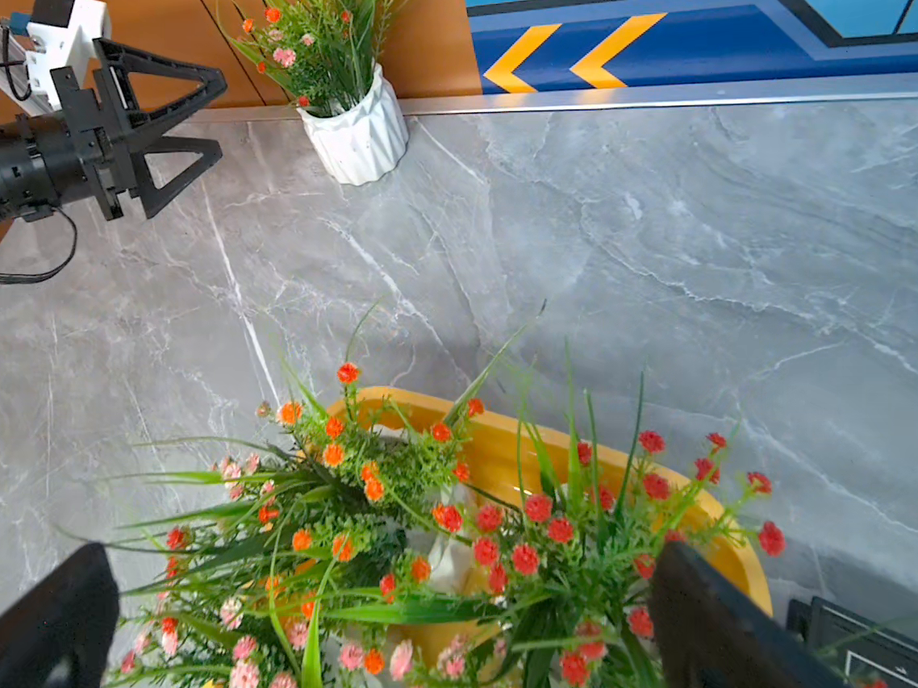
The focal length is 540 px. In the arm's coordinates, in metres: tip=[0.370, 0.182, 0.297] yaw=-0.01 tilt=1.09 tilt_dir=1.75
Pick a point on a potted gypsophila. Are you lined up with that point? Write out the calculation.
Potted gypsophila: at (314, 43)
Going straight down, the gripper lands at: (497, 617)
Error right in the picture ≈ -0.104 m
Error up in the picture ≈ 0.357 m
Picture right, in the arm's axes = (cos(yaw), sin(yaw)) = (cos(-0.01), sin(-0.01)) = (1.000, -0.010)
Picture up, in the arm's axes = (-sin(yaw), cos(yaw)) = (0.010, 1.000)
Move = error right · picture right + error up · picture up = -0.104 · (1.000, -0.010) + 0.357 · (0.010, 1.000) = (-0.100, 0.358) m
Target = tip + move = (0.370, 0.182) + (-0.100, 0.358) = (0.270, 0.540) m
Length of the move = √((-0.100)² + 0.358²) = 0.372 m
Lined up (within 0.02 m)? 0.372 ≥ 0.02, so no
